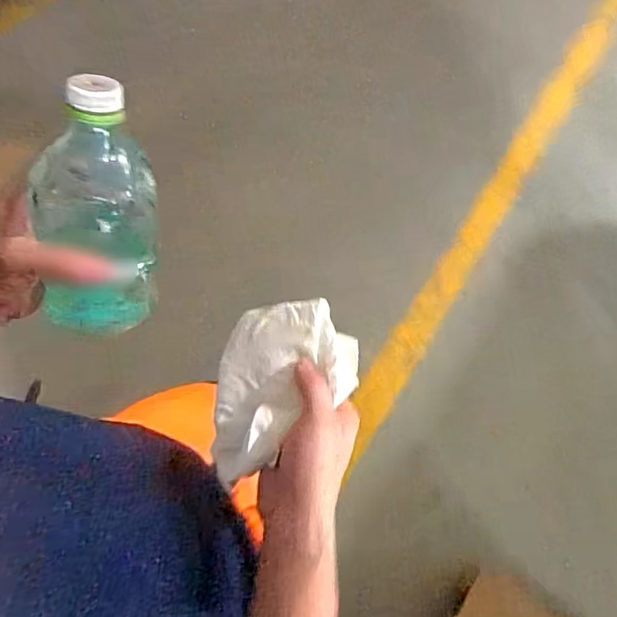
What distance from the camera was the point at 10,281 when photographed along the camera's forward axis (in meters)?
0.382

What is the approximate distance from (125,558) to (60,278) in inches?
7.75

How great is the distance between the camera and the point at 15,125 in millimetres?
1771

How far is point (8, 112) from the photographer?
1.773 metres

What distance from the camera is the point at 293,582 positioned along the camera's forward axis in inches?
14.05

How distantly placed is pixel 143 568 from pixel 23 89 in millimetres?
1893

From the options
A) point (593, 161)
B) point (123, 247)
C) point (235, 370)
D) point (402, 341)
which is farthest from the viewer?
point (593, 161)

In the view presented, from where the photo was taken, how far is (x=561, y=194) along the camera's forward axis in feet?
6.432

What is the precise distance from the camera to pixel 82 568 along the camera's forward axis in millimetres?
369

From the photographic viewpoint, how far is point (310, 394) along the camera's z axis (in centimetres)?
38.8

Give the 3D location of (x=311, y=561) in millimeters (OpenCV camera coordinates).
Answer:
(6, 163, 357)

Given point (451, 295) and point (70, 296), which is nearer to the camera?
point (70, 296)

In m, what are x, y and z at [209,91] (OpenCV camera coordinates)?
(-0.226, -0.516, 1.158)

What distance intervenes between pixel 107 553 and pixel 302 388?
16.1cm

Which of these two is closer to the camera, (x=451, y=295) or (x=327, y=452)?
(x=327, y=452)

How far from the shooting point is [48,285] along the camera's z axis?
39.1 centimetres

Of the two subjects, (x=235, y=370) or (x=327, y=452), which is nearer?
(x=327, y=452)

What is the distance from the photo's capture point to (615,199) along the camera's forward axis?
186.2 centimetres

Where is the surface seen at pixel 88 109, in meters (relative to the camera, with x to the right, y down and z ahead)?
(-0.133, -0.125, 0.317)

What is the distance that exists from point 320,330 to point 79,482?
192 mm

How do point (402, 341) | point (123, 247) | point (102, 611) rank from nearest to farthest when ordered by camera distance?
point (102, 611)
point (123, 247)
point (402, 341)

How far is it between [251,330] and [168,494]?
13.3 centimetres

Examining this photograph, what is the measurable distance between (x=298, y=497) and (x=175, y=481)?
101 mm
